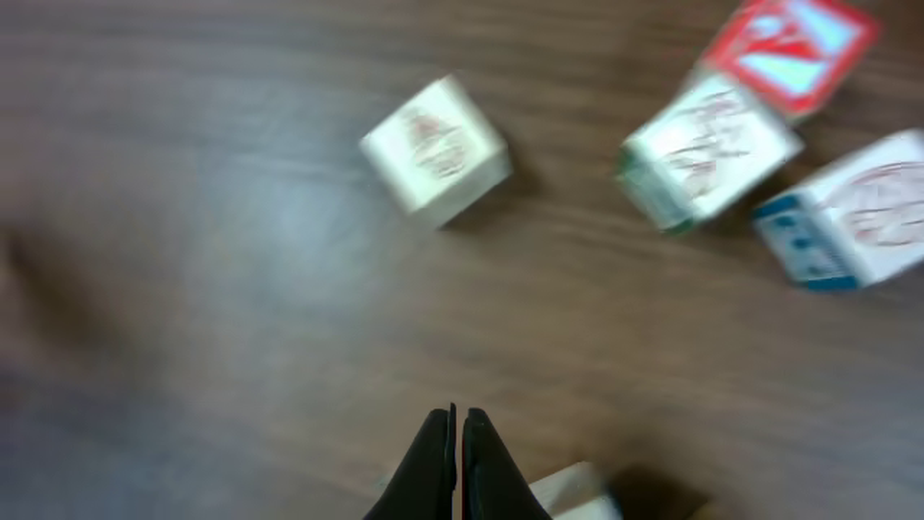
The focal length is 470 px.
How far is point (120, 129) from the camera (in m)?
0.189
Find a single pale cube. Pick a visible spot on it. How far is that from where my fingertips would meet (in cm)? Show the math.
Where the fingertips would meet: at (456, 431), depth ≈ 9.5 cm
Single pale cube: at (435, 149), depth ≈ 13.5 cm
Forward = object depth - fingertip depth = 13.5 - 9.5 = 4.0 cm
Right of the fingertips ≈ -0.6 cm
Down from the fingertips ≈ -6.6 cm
Straight-line distance = √(forward² + right² + down²) = √(4.0² + (-0.6)² + (-6.6)²) = 7.7 cm
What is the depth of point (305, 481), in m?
0.163
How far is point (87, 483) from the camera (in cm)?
17.7
